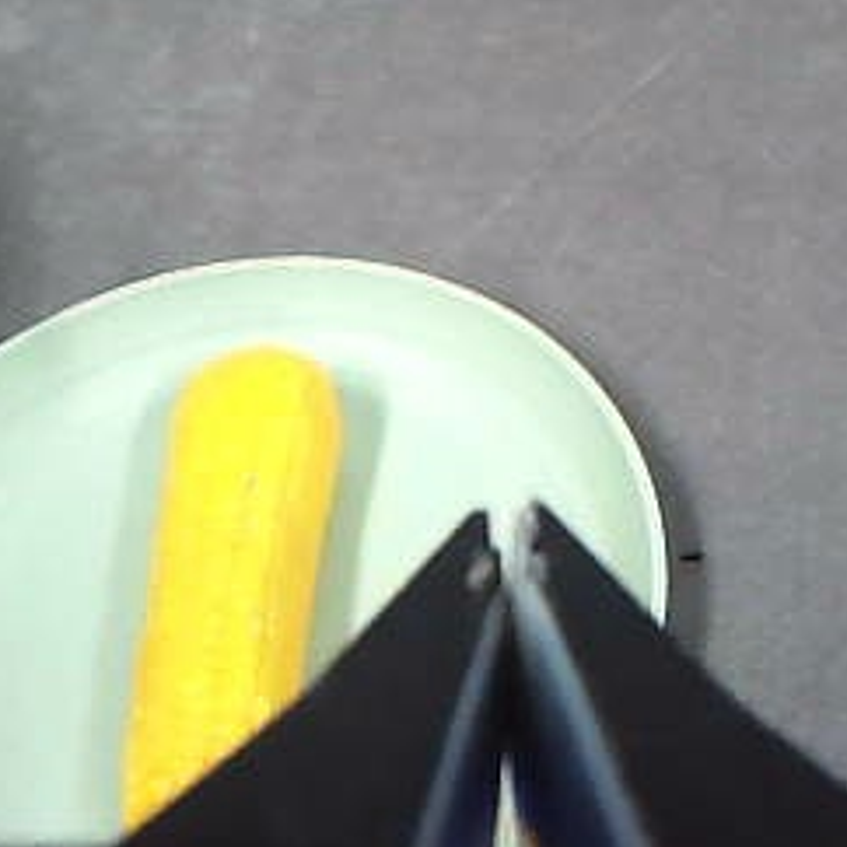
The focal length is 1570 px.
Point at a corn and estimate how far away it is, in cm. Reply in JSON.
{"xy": [253, 456], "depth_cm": 36.0}
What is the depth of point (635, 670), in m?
0.10
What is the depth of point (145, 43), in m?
0.54
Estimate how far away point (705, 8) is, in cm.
52.8
